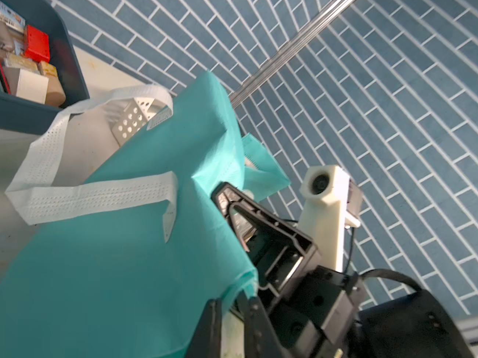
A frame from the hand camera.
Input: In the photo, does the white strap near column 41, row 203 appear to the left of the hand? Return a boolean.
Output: True
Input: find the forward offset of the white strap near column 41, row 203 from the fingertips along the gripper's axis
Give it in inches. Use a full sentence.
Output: Only counting the approach direction, the white strap near column 41, row 203 is forward of the fingertip plane by 2.6 inches.
